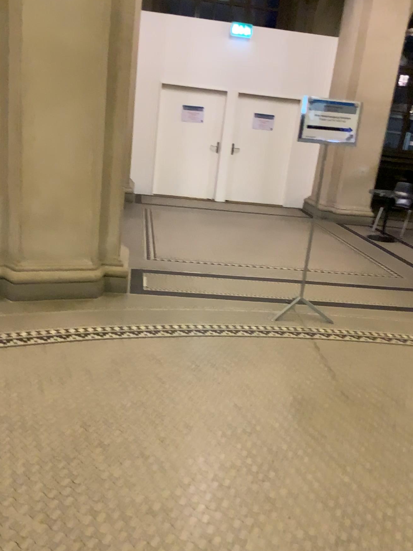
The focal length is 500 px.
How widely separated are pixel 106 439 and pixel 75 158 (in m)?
2.25

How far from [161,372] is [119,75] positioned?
89.1 inches

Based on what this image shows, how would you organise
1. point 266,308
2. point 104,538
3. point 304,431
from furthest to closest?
point 266,308, point 304,431, point 104,538

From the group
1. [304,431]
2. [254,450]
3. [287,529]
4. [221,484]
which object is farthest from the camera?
[304,431]

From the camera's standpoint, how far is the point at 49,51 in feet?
11.4

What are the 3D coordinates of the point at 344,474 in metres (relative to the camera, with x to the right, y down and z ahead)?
(0.64, 0.92, 2.37)

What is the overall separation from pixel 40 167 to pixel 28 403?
1860 mm

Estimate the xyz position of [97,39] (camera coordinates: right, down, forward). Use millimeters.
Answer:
(-790, -1709, 3573)

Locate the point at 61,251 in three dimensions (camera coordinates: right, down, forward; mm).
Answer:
(-1156, -195, 3991)

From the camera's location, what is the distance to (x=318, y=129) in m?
3.82

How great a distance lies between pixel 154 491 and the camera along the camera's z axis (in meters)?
2.11

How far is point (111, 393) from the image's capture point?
109 inches

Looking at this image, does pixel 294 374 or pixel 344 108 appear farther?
pixel 344 108

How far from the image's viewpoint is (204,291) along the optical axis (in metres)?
4.54

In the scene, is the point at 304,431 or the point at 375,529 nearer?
the point at 375,529

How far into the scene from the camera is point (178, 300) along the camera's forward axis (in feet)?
14.0

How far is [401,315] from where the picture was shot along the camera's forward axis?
14.9ft

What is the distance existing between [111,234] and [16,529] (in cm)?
276

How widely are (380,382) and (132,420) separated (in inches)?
65.0

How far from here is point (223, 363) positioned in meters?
3.28

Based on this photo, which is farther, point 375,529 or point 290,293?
point 290,293

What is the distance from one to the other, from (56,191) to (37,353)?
1332 millimetres

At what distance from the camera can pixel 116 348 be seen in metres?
3.31
